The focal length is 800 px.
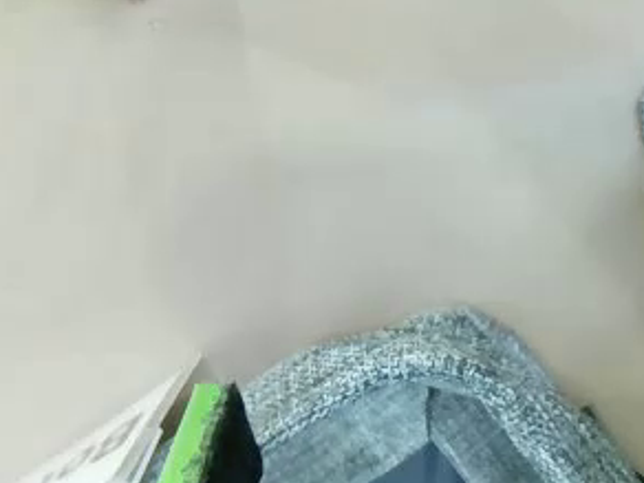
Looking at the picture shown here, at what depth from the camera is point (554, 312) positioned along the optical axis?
0.783 ft

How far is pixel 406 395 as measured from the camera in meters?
0.239

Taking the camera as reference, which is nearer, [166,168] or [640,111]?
[640,111]

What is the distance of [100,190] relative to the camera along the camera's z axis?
11.21 inches

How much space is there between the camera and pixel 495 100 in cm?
24.4

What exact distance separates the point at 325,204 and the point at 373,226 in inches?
0.70

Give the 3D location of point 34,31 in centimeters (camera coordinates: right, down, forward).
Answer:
(-11.5, -8.0, 29.5)

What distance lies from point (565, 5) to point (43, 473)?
248 millimetres

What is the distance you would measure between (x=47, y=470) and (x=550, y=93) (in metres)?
0.222

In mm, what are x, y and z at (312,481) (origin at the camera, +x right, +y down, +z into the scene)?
(-5, 79, 255)

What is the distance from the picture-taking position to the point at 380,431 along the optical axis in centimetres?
24.6

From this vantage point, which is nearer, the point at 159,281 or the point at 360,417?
the point at 360,417

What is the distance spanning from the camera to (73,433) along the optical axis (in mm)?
289

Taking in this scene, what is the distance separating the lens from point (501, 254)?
24.4cm

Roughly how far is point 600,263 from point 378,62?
0.096m

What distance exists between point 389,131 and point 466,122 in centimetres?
2.5

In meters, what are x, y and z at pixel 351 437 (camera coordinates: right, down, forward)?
(0.008, 0.062, 0.249)

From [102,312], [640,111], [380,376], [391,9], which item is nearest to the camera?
[380,376]

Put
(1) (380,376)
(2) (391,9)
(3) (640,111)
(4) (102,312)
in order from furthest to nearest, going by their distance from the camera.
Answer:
1. (4) (102,312)
2. (2) (391,9)
3. (3) (640,111)
4. (1) (380,376)

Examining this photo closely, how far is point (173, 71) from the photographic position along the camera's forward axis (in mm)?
276

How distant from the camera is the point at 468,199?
246mm

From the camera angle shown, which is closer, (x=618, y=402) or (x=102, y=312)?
(x=618, y=402)

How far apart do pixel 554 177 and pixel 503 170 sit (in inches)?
0.63
